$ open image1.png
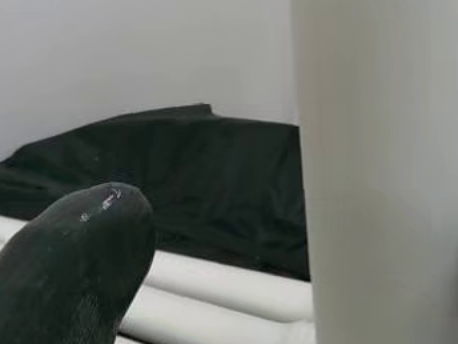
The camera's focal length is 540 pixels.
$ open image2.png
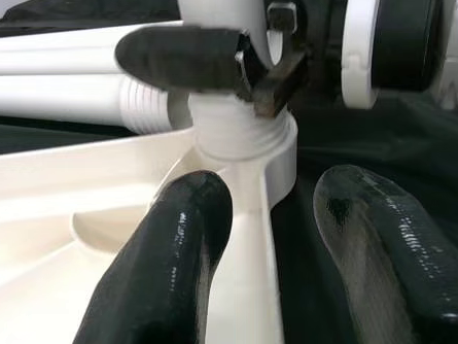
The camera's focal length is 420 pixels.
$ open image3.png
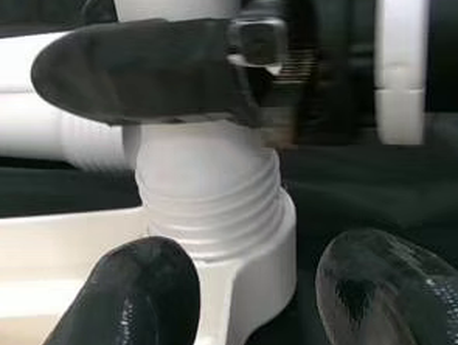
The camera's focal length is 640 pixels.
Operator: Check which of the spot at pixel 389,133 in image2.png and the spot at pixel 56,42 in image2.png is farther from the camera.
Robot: the spot at pixel 56,42 in image2.png
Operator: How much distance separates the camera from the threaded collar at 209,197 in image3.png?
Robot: about 20.0 centimetres
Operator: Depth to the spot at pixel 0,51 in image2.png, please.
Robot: about 35.0 centimetres
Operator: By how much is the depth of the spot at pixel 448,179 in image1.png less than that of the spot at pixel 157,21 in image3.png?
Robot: 7.7 centimetres
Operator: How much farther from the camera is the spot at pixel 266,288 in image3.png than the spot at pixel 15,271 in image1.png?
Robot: 14.4 centimetres
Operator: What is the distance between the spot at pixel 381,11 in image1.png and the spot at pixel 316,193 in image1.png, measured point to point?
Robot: about 3.1 centimetres
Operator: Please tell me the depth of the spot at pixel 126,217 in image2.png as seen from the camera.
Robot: about 19.8 centimetres
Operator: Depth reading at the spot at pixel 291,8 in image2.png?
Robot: about 15.8 centimetres
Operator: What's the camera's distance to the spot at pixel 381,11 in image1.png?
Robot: about 7.2 centimetres
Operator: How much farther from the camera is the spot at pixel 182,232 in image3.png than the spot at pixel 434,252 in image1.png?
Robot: 11.8 centimetres
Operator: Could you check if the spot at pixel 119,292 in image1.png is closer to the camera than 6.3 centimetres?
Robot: no
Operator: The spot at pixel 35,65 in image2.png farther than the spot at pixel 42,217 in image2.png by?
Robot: about 10.9 centimetres
